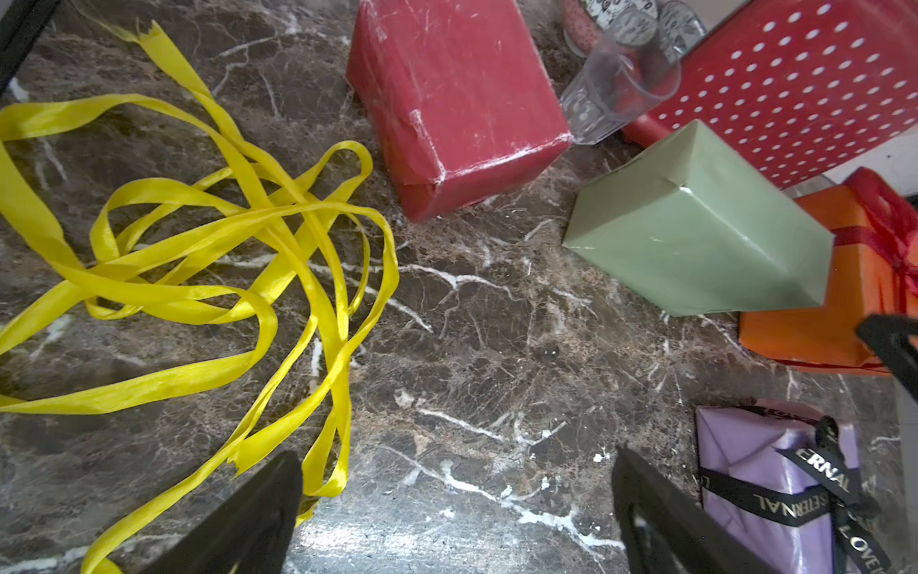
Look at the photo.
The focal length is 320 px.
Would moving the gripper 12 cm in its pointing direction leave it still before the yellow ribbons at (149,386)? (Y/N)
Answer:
N.
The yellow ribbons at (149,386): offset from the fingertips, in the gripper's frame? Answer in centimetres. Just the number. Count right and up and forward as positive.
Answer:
-19.3, -5.6, 9.2
